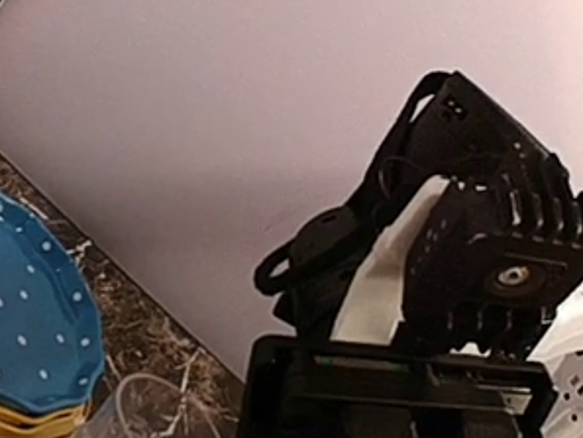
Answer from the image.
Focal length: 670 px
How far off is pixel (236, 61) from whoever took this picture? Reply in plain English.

Depth: 75.0 cm.

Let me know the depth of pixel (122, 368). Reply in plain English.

The camera is 61.6 cm from pixel (122, 368).

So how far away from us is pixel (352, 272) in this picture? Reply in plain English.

I'd estimate 25.2 cm.

